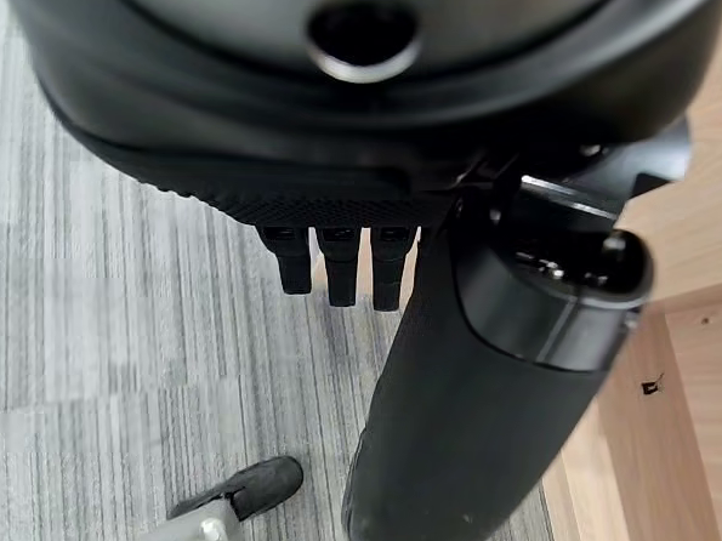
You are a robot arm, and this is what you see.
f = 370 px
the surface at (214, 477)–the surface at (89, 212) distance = 18.3 inches.
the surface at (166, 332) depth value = 23.4 inches.
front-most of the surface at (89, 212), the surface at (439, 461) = The surface at (439, 461).
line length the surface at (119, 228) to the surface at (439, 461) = 27.4 inches.
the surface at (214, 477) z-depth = 21.8 inches.
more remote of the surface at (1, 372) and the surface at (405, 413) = The surface at (1, 372).
